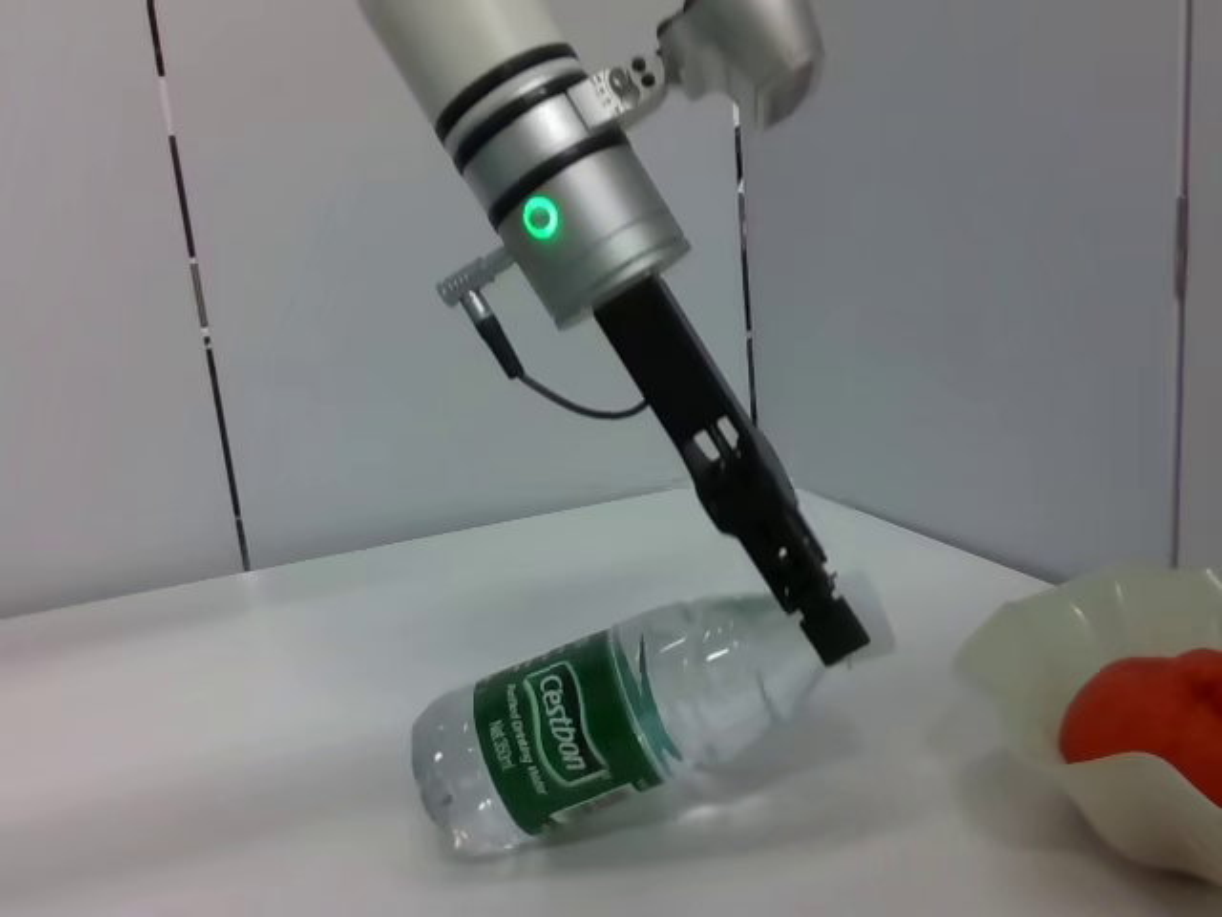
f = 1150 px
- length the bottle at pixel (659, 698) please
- about 14.9cm
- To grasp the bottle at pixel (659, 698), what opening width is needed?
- about 5.6cm
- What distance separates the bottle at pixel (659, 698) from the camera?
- about 39.9cm
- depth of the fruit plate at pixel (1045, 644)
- about 45.5cm
